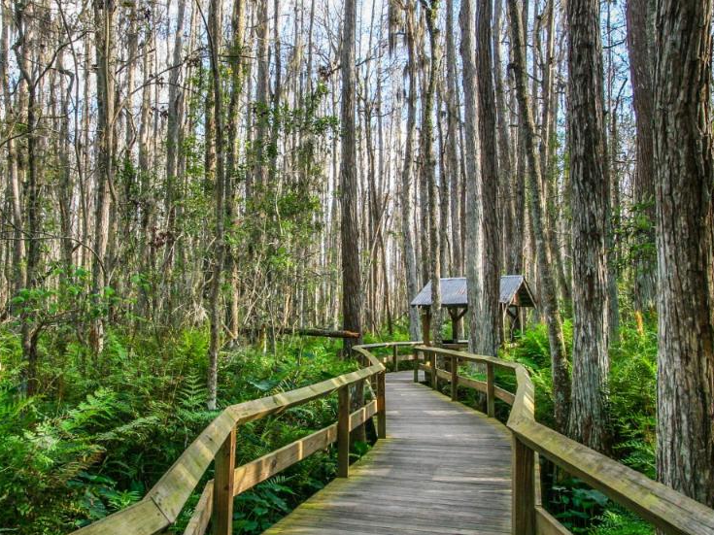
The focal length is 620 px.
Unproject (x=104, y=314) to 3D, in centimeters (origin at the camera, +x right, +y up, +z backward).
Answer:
(-330, -61, -781)

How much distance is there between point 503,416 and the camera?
36.1 ft

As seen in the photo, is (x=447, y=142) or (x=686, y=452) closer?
(x=686, y=452)

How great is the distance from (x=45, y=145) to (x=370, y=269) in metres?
15.0

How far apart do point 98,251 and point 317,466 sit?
4516mm

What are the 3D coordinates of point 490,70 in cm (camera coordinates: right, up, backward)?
(280, 422, -1356)

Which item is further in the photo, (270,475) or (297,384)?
(297,384)

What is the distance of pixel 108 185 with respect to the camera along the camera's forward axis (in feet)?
30.8

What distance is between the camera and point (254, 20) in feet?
76.8

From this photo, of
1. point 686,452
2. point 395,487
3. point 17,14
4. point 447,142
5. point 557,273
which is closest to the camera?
point 686,452

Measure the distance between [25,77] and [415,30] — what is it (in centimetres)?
1256

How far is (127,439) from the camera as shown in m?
5.70

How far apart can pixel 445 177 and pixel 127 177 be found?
14.2 m

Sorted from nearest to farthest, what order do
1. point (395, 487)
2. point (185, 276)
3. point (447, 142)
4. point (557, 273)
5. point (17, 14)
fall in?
point (395, 487) → point (17, 14) → point (185, 276) → point (557, 273) → point (447, 142)

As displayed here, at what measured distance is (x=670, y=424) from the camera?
13.9 feet

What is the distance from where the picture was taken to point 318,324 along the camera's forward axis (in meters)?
31.2

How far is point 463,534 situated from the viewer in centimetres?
487

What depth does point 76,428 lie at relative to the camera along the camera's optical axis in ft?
18.9

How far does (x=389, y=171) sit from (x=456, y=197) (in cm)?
895

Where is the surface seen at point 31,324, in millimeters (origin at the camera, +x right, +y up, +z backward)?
(-5222, -919, -9496)

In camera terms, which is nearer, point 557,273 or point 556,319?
point 556,319

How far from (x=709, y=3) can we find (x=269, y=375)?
7.12 m

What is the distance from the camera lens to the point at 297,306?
75.3 ft
